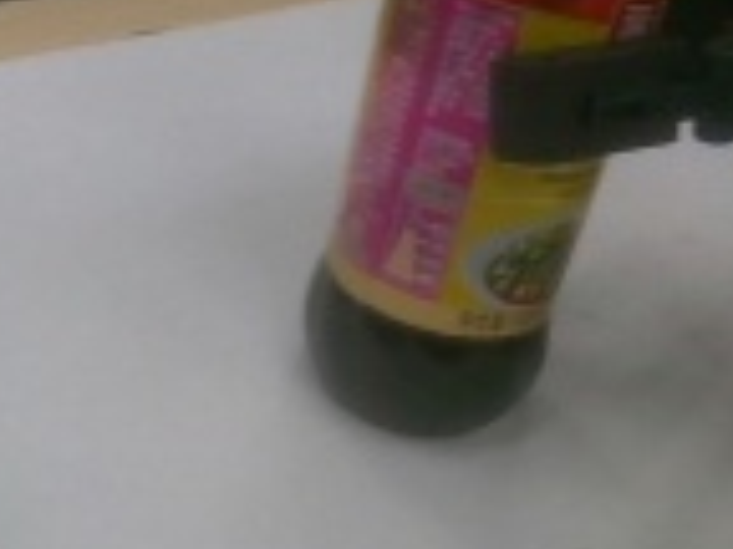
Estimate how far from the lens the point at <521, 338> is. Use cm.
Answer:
27.7cm, roughly.
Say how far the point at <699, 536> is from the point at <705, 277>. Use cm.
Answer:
About 14.3cm apart.
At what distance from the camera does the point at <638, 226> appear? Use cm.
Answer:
Its depth is about 43.1cm.
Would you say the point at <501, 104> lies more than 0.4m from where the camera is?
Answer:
no
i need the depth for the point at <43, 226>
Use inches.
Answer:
Approximately 13.3in.
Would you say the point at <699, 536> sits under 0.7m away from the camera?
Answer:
yes
